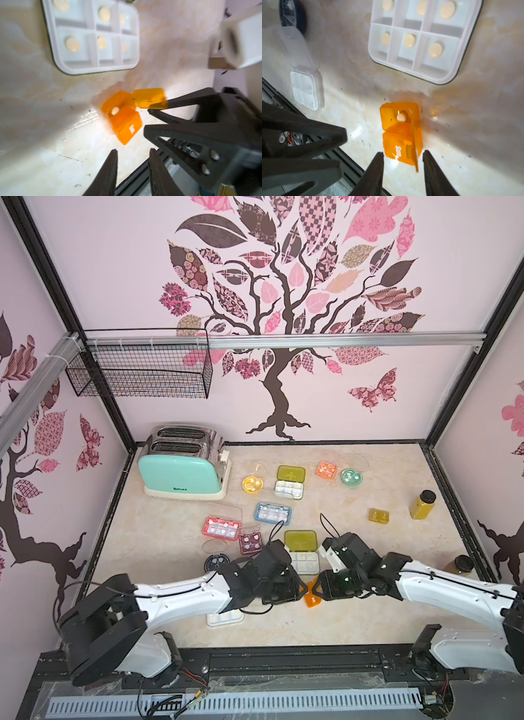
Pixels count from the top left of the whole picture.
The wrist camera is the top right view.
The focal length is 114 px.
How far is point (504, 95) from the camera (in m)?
0.090
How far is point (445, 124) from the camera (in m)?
0.116
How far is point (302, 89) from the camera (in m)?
0.226
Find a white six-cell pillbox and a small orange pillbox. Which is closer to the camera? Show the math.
White six-cell pillbox: at (422, 30), depth ~ 9.1 cm
Small orange pillbox: at (399, 141), depth ~ 11.7 cm
Compare the depths: 9.1 < 11.7
Closer: white six-cell pillbox
